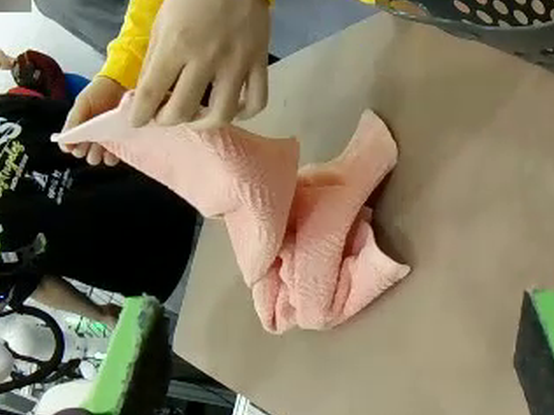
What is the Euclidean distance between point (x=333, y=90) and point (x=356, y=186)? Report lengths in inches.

10.1

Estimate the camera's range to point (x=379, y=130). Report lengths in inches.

30.7

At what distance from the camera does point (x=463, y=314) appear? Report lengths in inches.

22.9

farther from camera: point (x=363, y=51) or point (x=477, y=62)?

point (x=363, y=51)

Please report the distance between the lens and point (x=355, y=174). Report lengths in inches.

30.0

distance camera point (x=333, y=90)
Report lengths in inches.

37.6

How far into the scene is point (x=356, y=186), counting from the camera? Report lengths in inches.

29.6

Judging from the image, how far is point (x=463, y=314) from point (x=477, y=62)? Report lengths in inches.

11.0

